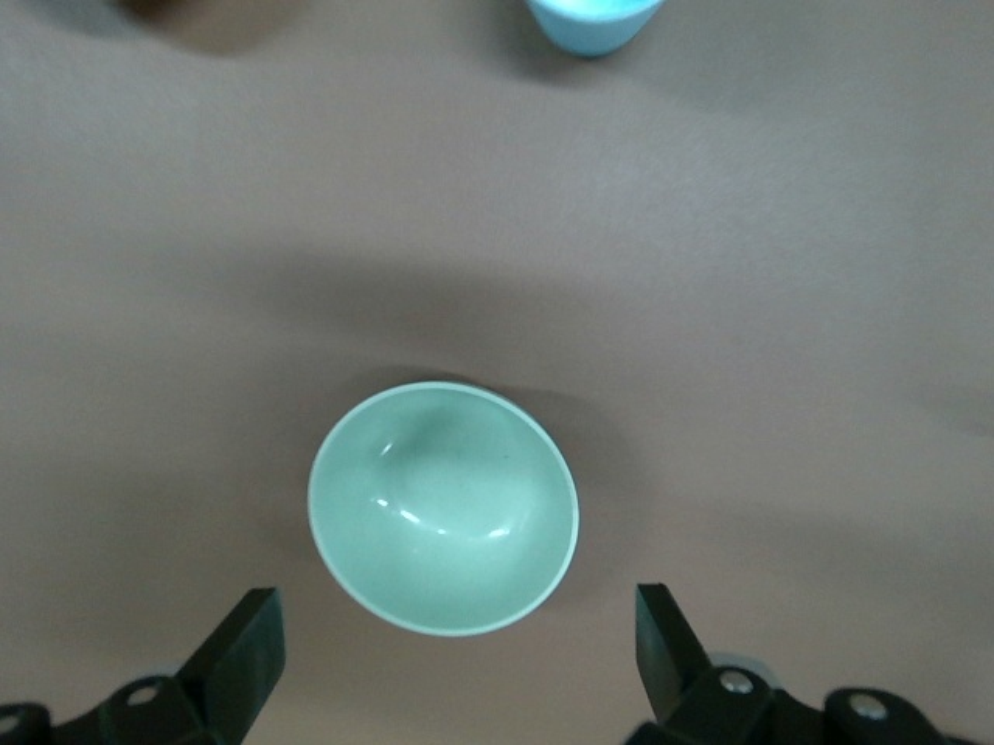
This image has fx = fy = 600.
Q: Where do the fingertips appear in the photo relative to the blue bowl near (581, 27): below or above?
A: The fingertips appear below the blue bowl near (581, 27) in the photo.
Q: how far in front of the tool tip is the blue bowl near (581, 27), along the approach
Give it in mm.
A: Around 95 millimetres to go.
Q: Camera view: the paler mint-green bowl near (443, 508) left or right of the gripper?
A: Left!
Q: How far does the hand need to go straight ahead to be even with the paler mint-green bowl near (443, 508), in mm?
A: Approximately 178 millimetres.
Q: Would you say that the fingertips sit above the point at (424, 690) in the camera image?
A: Yes.
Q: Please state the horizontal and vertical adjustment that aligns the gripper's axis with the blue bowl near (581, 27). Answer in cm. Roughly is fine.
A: It's 4 centimetres to the right and 19 centimetres up.
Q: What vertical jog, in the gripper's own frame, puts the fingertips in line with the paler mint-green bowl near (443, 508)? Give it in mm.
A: Move 38 millimetres down.
